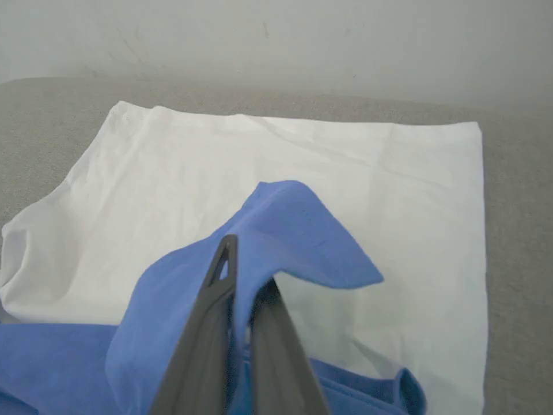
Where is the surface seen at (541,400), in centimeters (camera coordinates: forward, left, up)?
(14.6, -13.0, -9.5)

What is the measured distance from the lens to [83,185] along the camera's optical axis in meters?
0.237

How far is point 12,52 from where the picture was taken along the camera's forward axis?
56.2cm

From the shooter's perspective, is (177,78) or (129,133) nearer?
(129,133)

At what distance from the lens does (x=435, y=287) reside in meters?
0.174

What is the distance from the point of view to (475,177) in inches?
8.39

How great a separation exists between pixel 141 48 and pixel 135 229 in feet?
1.326

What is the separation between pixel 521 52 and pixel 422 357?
0.346 m

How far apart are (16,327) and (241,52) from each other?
41.6cm

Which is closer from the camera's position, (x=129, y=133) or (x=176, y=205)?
(x=176, y=205)

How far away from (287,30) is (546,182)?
31.5cm

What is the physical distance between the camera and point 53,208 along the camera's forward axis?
224mm

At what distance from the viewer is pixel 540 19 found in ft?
0.944

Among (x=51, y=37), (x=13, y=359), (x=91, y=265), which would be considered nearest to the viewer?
(x=13, y=359)

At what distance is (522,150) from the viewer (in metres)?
0.229

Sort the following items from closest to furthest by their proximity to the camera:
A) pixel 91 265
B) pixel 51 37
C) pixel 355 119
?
pixel 91 265, pixel 355 119, pixel 51 37

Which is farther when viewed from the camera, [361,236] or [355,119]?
[355,119]

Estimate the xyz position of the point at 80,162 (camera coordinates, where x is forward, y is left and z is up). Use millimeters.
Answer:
(253, 190, 44)

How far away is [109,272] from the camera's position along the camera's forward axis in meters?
0.191

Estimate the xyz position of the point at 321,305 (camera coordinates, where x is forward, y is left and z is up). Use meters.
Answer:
(0.172, -0.026, -0.058)

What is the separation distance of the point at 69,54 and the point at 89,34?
10.3cm

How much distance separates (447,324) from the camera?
163 millimetres

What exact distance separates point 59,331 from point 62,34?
585mm
